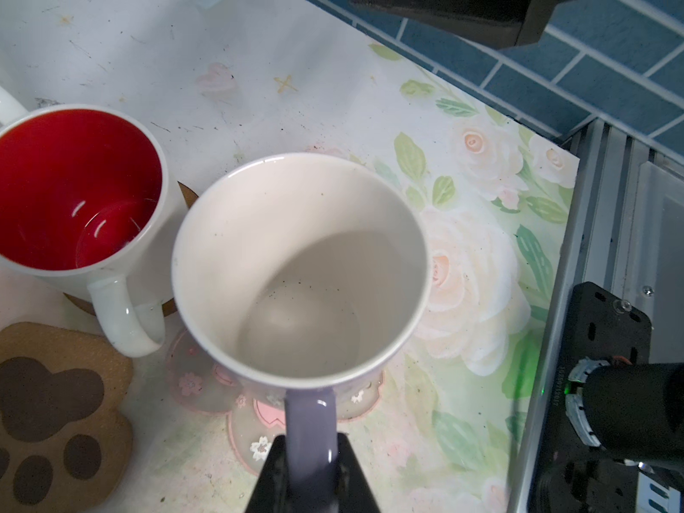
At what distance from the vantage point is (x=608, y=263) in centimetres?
32.2

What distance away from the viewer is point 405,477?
0.659 ft

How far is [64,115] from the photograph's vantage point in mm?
134

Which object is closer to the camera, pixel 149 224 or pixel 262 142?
pixel 149 224

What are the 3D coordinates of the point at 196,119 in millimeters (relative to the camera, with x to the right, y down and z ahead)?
(-135, -116, 258)

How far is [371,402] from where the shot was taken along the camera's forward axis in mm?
212

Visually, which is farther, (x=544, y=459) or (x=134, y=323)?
(x=544, y=459)

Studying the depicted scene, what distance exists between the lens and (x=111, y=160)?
163mm

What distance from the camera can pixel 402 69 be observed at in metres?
0.349

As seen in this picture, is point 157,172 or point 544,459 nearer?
point 157,172

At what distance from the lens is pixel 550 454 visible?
0.734ft

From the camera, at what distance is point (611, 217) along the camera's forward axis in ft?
1.133

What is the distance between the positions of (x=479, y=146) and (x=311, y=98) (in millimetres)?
185

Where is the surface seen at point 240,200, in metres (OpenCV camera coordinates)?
(-0.040, -0.020, 0.108)

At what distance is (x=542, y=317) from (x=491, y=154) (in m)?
0.164

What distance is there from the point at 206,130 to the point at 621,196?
440 millimetres

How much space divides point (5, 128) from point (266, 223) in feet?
0.430

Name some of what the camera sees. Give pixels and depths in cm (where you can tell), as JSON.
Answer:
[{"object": "purple mug", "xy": [299, 266]}, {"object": "bare paw coaster", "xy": [20, 413], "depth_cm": 14.8}, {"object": "pink flower coaster", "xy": [198, 377], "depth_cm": 18.5}, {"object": "red-lined mug", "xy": [64, 190], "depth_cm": 15.7}]
